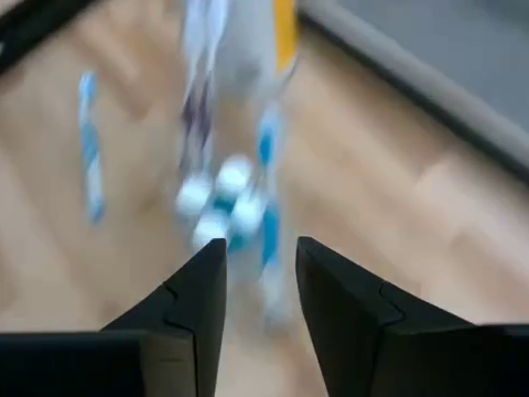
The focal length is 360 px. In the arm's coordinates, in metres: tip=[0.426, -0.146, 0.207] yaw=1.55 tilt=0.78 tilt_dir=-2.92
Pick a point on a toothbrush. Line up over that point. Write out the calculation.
Toothbrush: pixel (87, 83)
Where the gripper would land: (305, 313)
Gap right in the image ~ -0.237 m
Gap up in the image ~ 0.266 m
Image right, in the arm's axes = (cos(yaw), sin(yaw)) = (cos(1.55), sin(1.55)) = (0.021, 1.000)
Image up, in the arm's axes = (-sin(yaw), cos(yaw)) = (-1.000, 0.021)
Move = gap right * image right + gap up * image up = -0.237 * (0.021, 1.000) + 0.266 * (-1.000, 0.021) = (-0.271, -0.231) m
Target = tip + move = (0.426, -0.146) + (-0.271, -0.231) = (0.155, -0.377) m
Length of the move = sqrt((-0.271)**2 + (-0.231)**2) = 0.356 m
Already lined up (within 0.02 m)? 0.356 >= 0.02, so no
